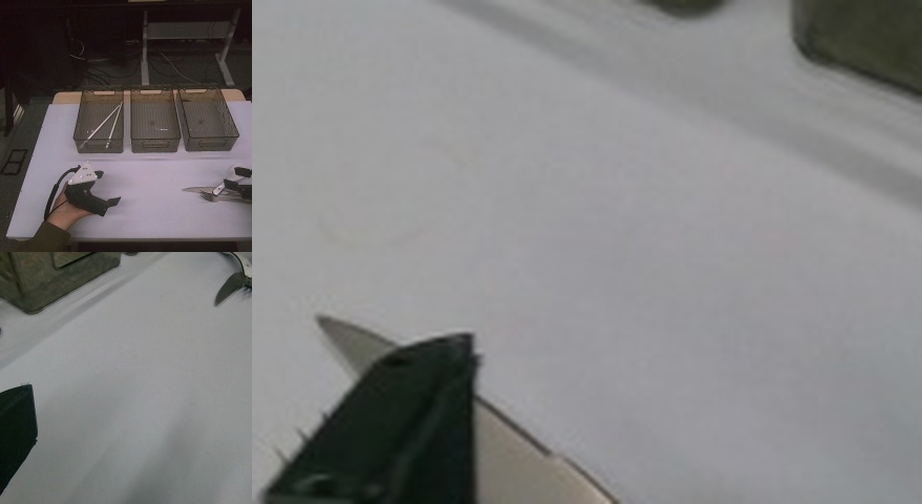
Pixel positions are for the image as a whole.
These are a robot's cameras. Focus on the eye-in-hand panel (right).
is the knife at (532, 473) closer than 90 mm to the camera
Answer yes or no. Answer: no
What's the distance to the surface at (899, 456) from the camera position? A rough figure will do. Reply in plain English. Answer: As far as I can tell, the surface at (899, 456) is 162 mm from the camera.
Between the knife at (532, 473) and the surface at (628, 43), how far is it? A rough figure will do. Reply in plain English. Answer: The Euclidean distance from the surface at (628, 43) to the knife at (532, 473) measures 137 mm.
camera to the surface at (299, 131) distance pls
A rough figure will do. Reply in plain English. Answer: Measured from the camera, the surface at (299, 131) is 267 mm away.
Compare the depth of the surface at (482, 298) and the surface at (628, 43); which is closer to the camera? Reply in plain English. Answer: Between the surface at (482, 298) and the surface at (628, 43), the one more in the foreground is the surface at (482, 298).
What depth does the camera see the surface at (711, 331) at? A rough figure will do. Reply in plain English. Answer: The distance between the camera and the surface at (711, 331) comes out to 190 mm.
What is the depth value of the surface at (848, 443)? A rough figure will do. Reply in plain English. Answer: The surface at (848, 443) is at a depth of 165 mm.
